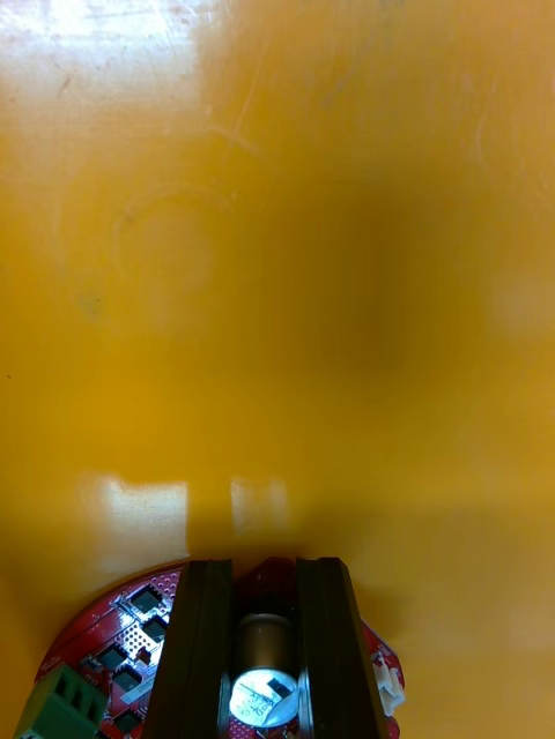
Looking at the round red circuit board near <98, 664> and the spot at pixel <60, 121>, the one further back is the round red circuit board near <98, 664>.
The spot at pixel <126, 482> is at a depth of 90 mm.
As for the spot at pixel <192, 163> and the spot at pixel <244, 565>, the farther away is the spot at pixel <244, 565>.
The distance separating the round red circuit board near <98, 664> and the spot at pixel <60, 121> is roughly 115 mm.
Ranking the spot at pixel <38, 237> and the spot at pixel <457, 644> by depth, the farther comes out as the spot at pixel <457, 644>.
